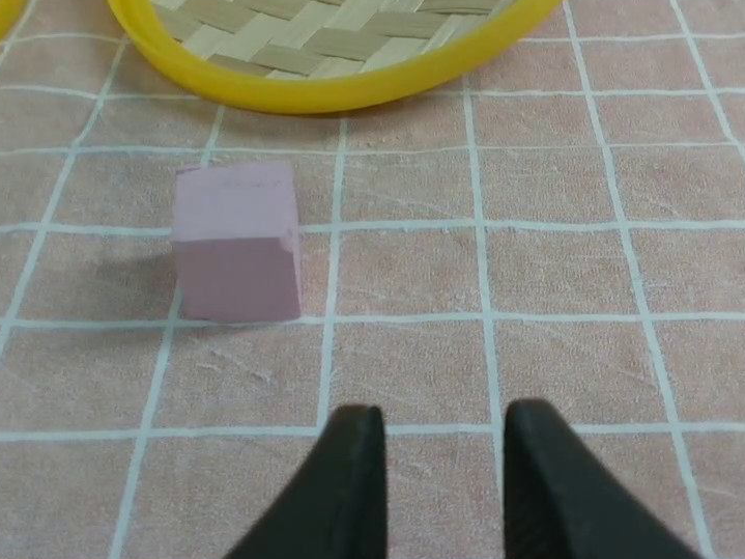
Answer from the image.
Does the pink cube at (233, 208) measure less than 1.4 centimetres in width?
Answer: no
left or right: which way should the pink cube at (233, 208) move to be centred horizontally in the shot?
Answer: right
